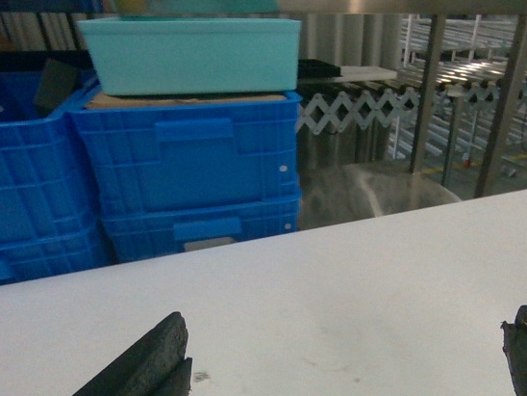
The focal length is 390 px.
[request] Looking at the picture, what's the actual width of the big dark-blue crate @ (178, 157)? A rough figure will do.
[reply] The physical width of the big dark-blue crate @ (178, 157) comes out to 16 cm.
